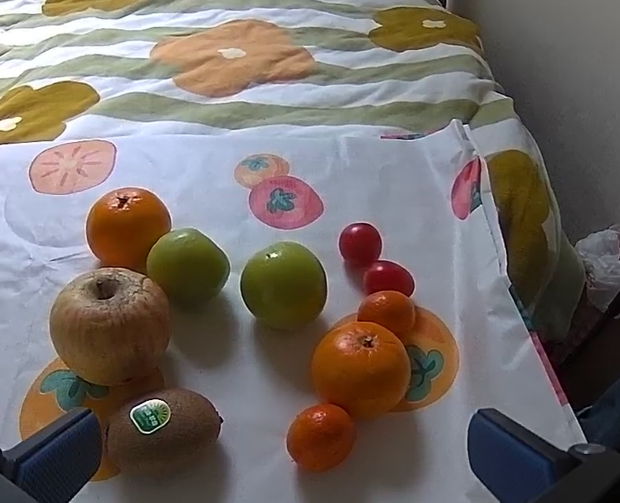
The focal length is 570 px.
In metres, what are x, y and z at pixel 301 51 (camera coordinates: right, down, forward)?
(-0.012, -0.359, 0.984)

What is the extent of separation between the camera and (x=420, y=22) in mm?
1081

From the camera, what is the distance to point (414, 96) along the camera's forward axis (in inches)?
34.76

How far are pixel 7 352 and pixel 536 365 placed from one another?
0.329 m

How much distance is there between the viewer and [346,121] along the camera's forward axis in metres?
0.841

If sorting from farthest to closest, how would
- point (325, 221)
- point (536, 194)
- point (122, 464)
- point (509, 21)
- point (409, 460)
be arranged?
point (509, 21)
point (536, 194)
point (325, 221)
point (409, 460)
point (122, 464)

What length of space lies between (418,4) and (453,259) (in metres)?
0.957

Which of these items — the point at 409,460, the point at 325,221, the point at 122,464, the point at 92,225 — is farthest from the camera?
the point at 325,221

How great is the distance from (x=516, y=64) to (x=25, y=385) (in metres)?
1.170

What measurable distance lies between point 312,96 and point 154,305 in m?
0.647

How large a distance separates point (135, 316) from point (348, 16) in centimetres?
96.3

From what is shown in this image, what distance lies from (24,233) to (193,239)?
0.159m

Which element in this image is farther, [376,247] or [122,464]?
[376,247]

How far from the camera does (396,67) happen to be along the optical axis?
95.2cm

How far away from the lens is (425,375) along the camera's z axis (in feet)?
1.159

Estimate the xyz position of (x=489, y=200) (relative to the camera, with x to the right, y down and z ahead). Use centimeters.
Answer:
(13.8, -4.0, 42.6)

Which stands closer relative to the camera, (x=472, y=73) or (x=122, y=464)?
(x=122, y=464)

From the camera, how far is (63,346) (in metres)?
0.294

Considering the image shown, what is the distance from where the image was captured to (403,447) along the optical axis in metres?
0.318

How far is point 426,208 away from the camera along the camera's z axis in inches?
18.15

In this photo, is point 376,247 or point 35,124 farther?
point 35,124

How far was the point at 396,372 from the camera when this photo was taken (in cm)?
31.0

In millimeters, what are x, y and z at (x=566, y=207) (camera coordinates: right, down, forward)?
(501, -89, 1040)
